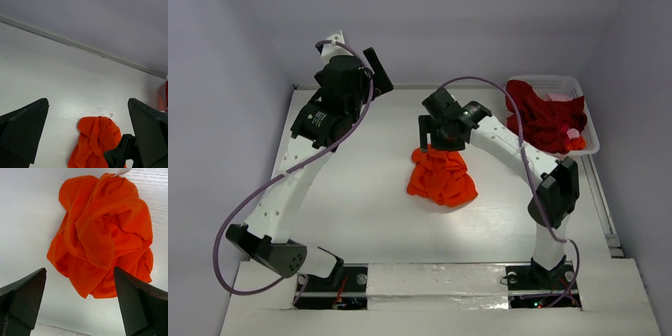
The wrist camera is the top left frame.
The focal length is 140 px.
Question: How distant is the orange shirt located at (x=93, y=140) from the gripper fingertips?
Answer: 13.1 inches

